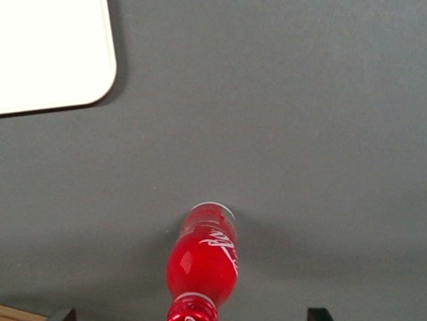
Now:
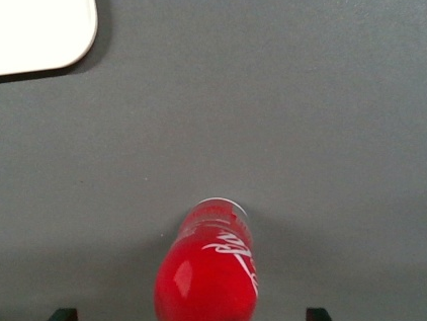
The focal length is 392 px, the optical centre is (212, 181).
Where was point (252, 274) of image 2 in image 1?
[233, 260]
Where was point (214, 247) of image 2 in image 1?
[206, 242]
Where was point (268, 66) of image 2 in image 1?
[249, 101]
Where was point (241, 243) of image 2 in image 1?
[226, 238]
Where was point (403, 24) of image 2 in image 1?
[353, 69]
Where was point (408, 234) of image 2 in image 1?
[358, 230]
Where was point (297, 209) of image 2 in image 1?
[272, 210]
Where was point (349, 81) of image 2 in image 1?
[312, 113]
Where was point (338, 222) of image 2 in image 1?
[304, 220]
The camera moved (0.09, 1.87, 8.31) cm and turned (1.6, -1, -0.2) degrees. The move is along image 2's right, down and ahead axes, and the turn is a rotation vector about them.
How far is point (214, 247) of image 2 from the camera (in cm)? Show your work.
In image 1: (206, 242)
Lens distortion: small
Without the rotation = (206, 242) rotated by (-1.6, 1, 0.2) degrees = (213, 253)
Disparity in y = 253 - 247 = 6 px, too small to triangulate
Depth ≈ 19.5 cm
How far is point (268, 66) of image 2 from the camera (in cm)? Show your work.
In image 1: (249, 101)
Lens distortion: small
Without the rotation = (249, 101) rotated by (-1.6, 1, 0.2) degrees = (256, 112)
Disparity in y = 112 - 66 = 46 px
Pixels from centre = 112 - 181 = -69 px
Depth = (focal length * move down - pixels from centre * move ahead) / disparity = (392 * 1.87 - (-69) * 8.31) / 46 = (733.04 - (-573.39)) / 46 = 1306.43 / 46 = 28.4 cm
